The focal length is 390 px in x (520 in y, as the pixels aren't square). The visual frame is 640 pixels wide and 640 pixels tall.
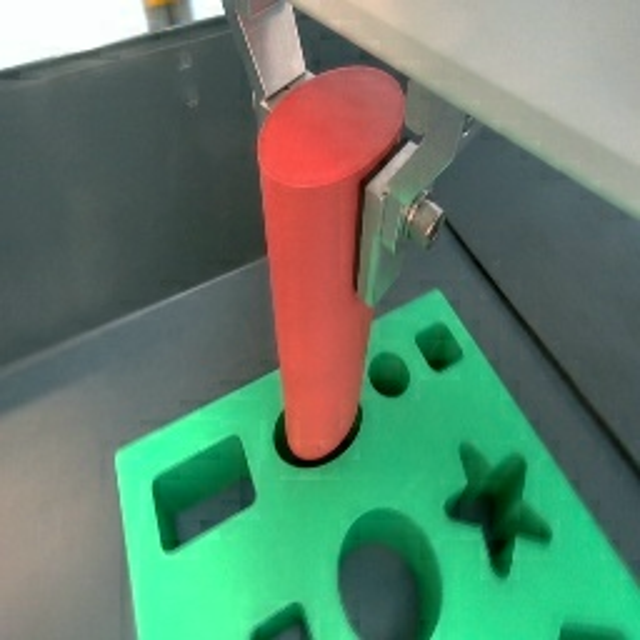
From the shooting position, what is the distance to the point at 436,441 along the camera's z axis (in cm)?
23.1

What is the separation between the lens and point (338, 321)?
0.139 m

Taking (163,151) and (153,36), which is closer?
(153,36)

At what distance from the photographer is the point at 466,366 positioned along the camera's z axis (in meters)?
0.256

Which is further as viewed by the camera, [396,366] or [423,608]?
[396,366]

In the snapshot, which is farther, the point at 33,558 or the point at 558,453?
the point at 558,453

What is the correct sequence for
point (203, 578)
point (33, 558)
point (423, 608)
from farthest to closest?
1. point (33, 558)
2. point (423, 608)
3. point (203, 578)

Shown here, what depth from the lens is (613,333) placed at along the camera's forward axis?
28.6 centimetres

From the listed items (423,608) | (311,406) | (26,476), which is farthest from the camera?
(26,476)

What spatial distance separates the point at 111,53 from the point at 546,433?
0.364 meters

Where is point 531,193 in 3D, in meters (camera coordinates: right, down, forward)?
(0.187, -0.081, 0.331)

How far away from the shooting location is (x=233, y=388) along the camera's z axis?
0.303 m

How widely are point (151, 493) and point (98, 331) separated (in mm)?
160

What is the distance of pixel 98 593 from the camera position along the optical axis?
23.5 cm

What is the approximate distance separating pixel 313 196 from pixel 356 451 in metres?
0.150

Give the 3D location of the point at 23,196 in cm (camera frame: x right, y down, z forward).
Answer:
(-19.3, -6.2, 25.8)

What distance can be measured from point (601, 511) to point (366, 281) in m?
0.250

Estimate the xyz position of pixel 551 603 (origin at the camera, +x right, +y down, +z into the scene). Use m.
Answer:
(0.118, 0.105, 0.191)

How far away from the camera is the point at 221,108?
285mm

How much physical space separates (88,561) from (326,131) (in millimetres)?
250

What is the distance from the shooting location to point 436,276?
1.188 feet

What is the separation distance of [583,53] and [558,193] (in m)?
0.304

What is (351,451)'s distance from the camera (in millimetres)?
228
